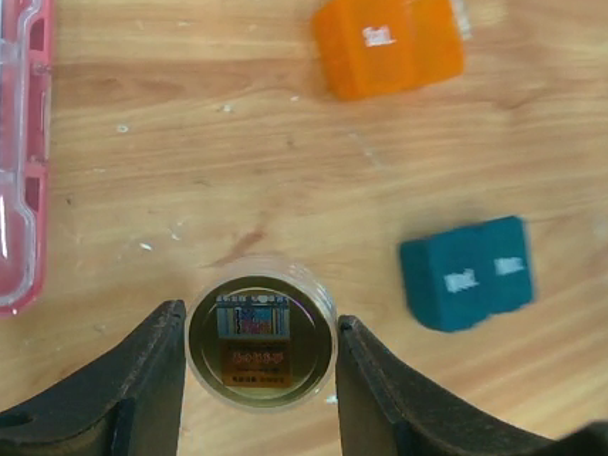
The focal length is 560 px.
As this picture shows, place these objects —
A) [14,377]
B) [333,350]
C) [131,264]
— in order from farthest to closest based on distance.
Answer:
[131,264], [14,377], [333,350]

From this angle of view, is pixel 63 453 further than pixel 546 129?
No

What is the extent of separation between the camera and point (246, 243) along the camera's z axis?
0.205 meters

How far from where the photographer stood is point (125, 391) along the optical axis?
0.082 m

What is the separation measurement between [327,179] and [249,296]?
3.97 inches

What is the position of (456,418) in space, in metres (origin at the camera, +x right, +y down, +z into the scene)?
(0.022, 0.028, 0.080)

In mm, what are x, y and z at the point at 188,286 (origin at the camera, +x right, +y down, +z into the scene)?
(-41, 21, 192)

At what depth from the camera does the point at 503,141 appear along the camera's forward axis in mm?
279

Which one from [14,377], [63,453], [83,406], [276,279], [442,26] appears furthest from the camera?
[442,26]

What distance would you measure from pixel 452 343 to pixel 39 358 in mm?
174

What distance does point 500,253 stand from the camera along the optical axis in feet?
0.784

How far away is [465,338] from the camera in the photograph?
258mm

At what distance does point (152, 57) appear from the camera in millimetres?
191

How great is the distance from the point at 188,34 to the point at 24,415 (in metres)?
0.158

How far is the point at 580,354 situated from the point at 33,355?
0.269 meters

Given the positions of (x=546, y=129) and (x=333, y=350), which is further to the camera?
(x=546, y=129)

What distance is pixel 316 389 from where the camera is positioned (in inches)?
5.05

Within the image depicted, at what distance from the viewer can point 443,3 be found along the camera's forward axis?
0.235 m

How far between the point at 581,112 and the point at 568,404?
0.512 ft

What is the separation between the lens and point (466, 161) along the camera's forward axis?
26.6 cm

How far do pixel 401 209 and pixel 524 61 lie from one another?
11.4cm

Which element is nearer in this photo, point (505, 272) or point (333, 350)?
point (333, 350)

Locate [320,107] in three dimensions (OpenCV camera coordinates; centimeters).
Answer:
(0.6, -4.8, 22.5)
